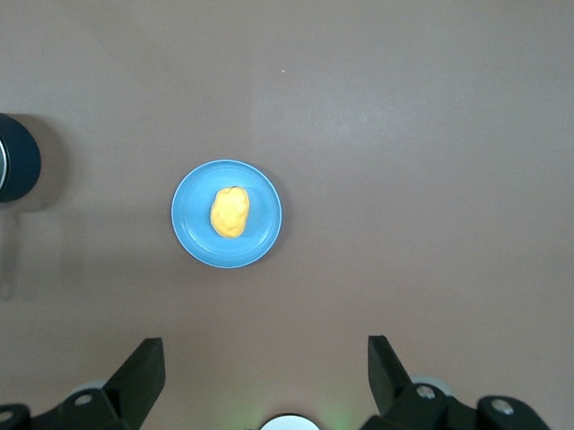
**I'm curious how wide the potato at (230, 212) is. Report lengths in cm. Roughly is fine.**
6 centimetres

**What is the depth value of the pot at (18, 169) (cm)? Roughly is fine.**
57 centimetres

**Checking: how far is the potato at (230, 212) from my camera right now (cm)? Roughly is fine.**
60 centimetres

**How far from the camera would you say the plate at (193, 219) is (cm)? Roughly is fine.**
64 centimetres

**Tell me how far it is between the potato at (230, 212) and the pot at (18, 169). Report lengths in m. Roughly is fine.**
0.36 metres

